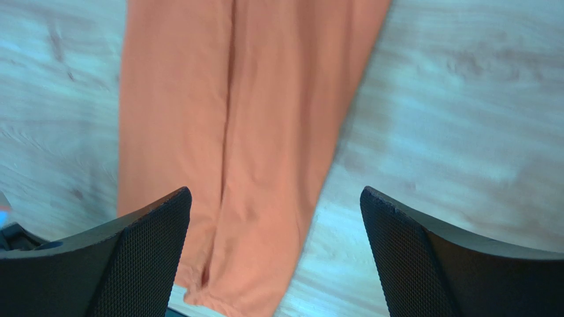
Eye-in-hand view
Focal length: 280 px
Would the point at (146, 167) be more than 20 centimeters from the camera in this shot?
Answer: Yep
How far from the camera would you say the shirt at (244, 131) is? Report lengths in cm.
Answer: 26.2 centimeters from the camera.
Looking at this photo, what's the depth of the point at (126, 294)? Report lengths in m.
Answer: 0.086 meters or so.
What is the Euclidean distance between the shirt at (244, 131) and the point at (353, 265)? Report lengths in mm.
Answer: Approximately 166 millimeters.
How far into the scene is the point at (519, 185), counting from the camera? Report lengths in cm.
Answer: 21.7 centimeters, roughly.
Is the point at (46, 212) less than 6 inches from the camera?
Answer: Nope
